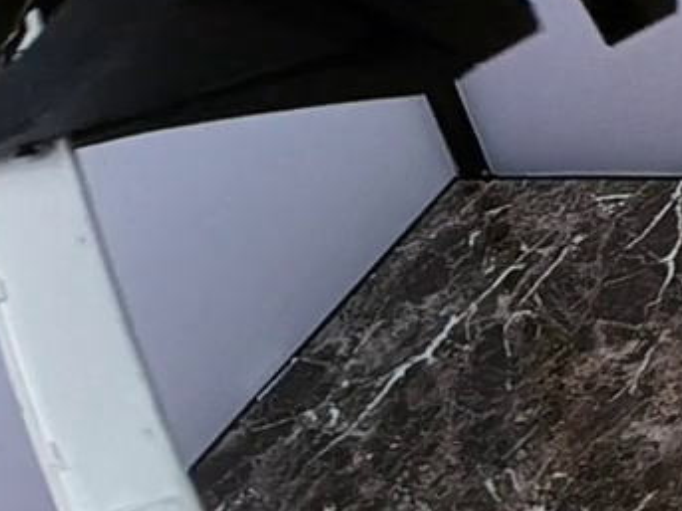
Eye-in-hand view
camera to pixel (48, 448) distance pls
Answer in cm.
8.9 cm
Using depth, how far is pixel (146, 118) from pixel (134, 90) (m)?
0.015 m
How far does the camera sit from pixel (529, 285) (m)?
0.611 m
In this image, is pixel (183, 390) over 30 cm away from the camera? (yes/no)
yes
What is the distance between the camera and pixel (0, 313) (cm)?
9.4 cm
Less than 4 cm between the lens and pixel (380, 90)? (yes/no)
no
